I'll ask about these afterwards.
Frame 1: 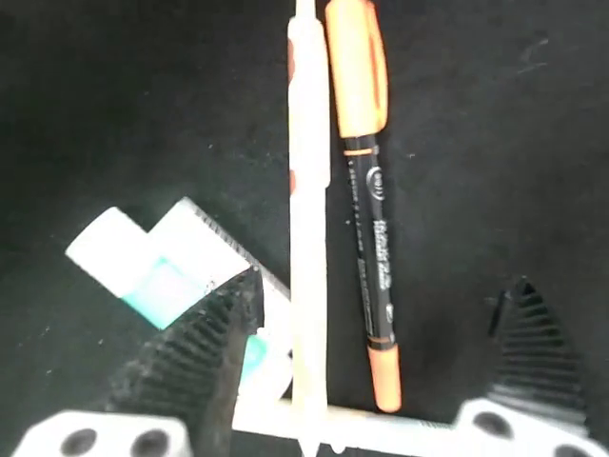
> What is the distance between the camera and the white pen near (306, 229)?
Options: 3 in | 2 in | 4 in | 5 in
5 in
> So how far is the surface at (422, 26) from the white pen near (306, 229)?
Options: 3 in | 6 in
3 in
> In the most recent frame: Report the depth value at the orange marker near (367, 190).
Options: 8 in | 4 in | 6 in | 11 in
6 in
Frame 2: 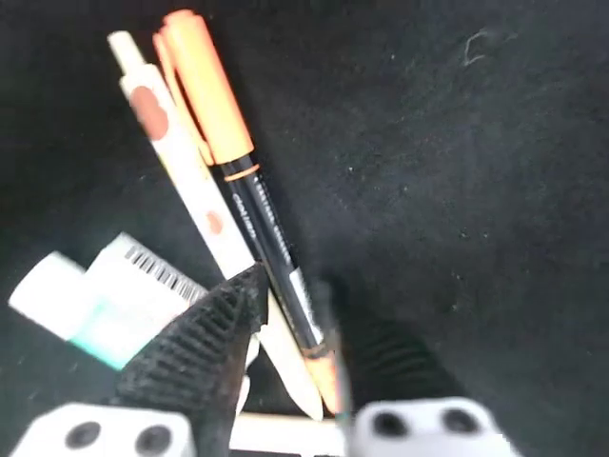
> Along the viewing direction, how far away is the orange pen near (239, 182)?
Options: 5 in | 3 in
5 in
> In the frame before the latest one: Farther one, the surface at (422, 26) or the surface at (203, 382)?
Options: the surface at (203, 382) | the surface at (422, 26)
the surface at (422, 26)
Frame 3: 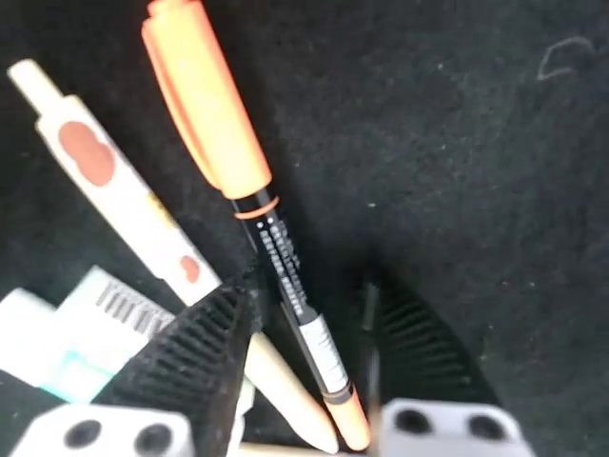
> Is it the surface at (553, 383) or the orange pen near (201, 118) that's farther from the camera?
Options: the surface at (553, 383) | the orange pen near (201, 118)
the surface at (553, 383)
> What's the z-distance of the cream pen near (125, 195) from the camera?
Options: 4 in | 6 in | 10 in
4 in
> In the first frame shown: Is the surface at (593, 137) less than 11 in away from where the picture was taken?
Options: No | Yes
Yes
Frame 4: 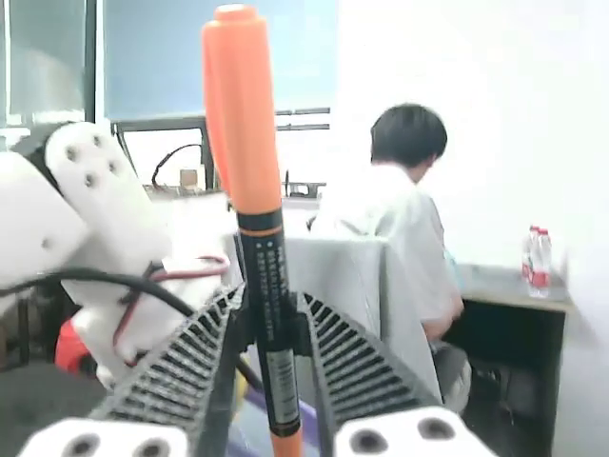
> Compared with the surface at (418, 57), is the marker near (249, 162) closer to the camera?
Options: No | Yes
Yes
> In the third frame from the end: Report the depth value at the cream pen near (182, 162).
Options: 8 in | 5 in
5 in
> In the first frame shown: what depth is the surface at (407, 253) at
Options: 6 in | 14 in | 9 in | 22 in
6 in
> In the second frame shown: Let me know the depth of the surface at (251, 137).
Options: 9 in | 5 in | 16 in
5 in
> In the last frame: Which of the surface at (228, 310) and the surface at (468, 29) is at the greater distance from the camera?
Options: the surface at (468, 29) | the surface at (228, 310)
the surface at (468, 29)
